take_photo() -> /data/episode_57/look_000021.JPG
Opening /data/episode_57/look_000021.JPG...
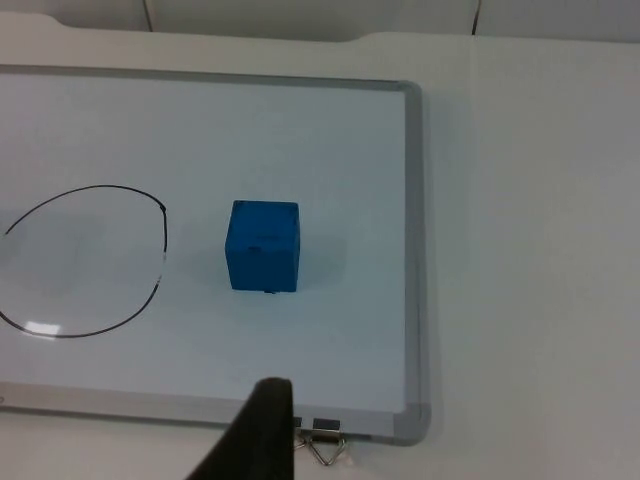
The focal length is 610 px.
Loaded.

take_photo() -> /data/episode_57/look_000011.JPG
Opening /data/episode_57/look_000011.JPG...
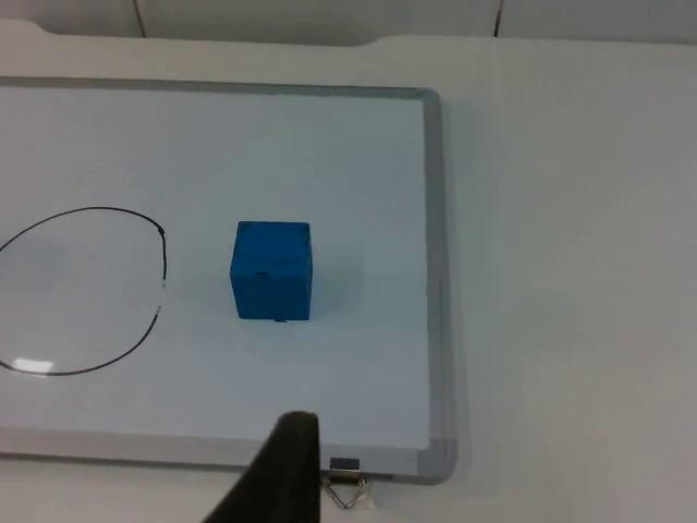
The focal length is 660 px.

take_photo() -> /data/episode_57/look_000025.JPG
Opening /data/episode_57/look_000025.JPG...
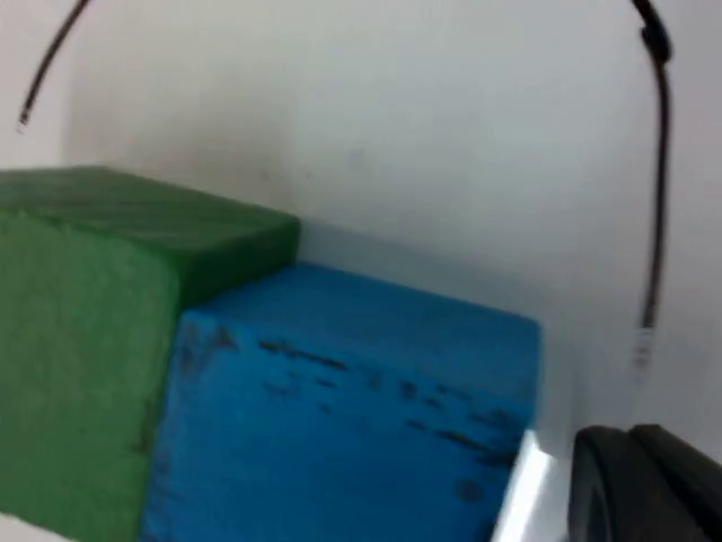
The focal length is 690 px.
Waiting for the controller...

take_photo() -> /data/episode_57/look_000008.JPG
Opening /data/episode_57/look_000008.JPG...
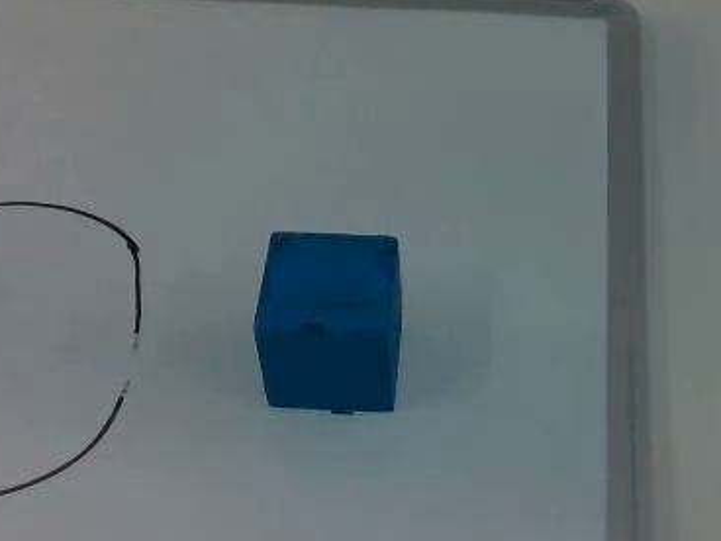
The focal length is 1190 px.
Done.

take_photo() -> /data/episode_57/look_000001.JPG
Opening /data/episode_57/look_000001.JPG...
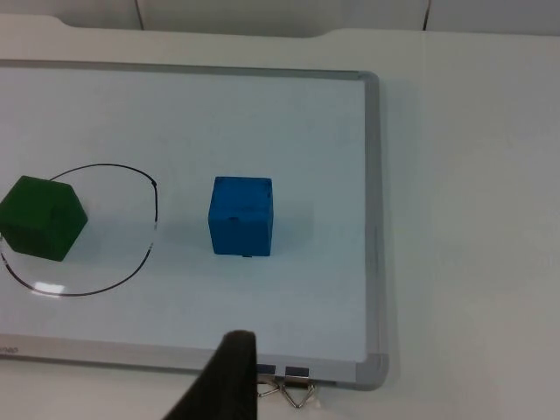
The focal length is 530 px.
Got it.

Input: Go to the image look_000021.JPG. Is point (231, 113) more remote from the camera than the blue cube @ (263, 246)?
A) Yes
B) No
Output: A
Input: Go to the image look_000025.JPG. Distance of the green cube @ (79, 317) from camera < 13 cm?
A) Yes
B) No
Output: A
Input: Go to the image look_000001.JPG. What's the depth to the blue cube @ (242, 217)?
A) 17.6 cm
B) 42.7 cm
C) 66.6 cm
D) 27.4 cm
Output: B
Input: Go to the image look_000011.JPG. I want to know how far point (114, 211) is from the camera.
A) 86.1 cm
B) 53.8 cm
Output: B
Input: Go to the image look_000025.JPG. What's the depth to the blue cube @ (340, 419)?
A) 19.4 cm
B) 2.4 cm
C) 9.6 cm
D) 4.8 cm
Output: C
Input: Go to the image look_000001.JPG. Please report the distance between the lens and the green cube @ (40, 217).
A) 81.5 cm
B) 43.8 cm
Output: B
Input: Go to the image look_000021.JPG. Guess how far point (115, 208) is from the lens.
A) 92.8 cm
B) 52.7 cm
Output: B
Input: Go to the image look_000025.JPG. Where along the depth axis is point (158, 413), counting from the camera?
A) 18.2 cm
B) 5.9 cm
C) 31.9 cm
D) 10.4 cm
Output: D
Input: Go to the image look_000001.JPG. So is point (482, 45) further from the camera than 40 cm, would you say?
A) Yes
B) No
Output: A
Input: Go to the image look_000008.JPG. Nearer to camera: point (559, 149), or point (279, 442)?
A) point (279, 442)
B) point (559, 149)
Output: A
